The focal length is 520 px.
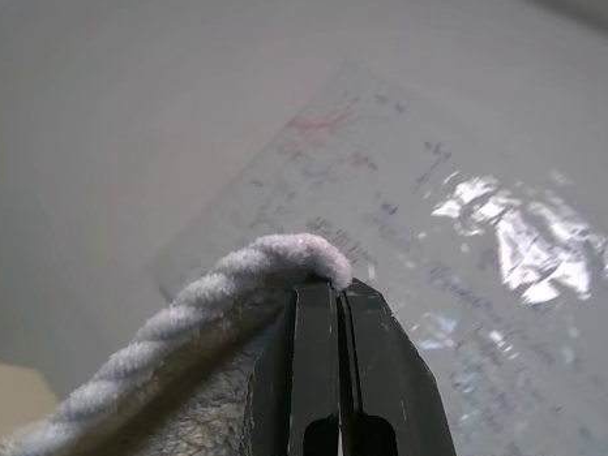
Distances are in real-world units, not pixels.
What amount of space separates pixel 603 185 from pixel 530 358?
44.0 cm

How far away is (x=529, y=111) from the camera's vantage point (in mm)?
1297

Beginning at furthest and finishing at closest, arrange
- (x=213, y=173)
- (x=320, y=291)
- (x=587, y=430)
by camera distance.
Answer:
(x=213, y=173)
(x=587, y=430)
(x=320, y=291)

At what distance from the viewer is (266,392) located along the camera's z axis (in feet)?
0.288

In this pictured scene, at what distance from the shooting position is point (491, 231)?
1208 millimetres

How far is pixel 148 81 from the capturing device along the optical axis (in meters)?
1.544

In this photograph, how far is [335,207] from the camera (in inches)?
51.25

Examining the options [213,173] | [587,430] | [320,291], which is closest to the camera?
[320,291]

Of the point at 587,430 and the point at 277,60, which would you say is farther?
the point at 277,60

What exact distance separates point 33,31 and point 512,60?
1.507 metres

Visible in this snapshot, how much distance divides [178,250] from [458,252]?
705 mm

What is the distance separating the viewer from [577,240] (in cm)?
116.5

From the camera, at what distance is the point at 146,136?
1479 millimetres

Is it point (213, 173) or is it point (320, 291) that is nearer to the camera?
point (320, 291)

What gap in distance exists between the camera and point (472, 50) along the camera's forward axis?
54.56 inches

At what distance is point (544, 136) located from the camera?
126.7 centimetres

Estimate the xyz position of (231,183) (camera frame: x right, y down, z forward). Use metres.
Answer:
(-0.195, -0.120, 1.379)

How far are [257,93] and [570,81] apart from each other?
80.8 centimetres

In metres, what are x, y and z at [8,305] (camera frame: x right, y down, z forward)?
(-0.837, 0.220, 1.394)

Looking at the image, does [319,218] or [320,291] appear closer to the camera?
[320,291]

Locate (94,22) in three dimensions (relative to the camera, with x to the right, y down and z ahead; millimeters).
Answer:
(-688, -676, 1662)

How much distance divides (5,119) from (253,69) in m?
0.826

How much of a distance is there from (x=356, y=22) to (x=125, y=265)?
0.940 meters
